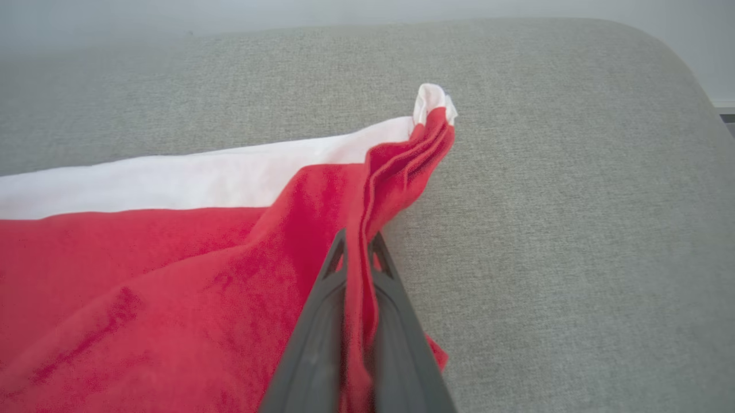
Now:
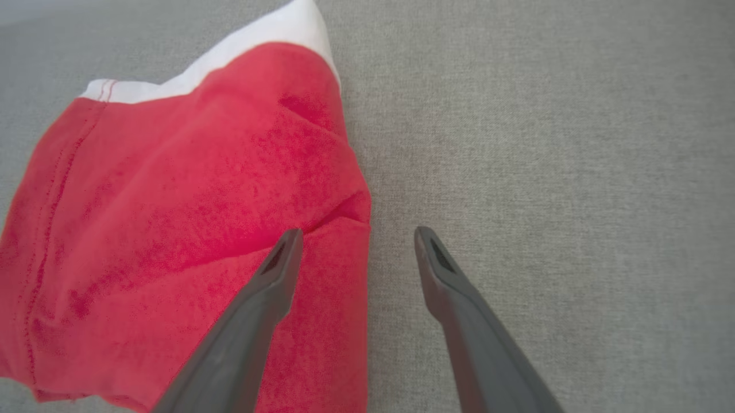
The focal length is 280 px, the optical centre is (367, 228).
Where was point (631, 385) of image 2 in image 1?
out of view
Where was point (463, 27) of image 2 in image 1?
[247, 105]
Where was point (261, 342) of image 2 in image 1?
on the gripper
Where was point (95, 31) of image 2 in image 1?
out of view
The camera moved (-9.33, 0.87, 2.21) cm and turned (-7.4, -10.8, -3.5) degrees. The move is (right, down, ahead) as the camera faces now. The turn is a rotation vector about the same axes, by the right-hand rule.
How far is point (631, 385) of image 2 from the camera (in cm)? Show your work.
Match in image 1: out of view, so can't triangulate
Estimated depth ≈ 11.2 cm
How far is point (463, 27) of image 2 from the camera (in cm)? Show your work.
Match in image 1: (247, 105)
Lens distortion: small
Corrected for the turn = (247, 105) rotated by (7.4, 10.8, 3.5) degrees = (308, 62)
Shift in x = 308 - 463 = -155 px
Pixels from centre = 308 - 367 = -59 px
Depth = (focal length · move right - pixels from centre · move ahead) / shift = (280 · (-9.33) - (-59) · 2.21) / (-155) = (-2612.4 - (-130.39)) / (-155) = -2482.01 / (-155) = 16.0 cm
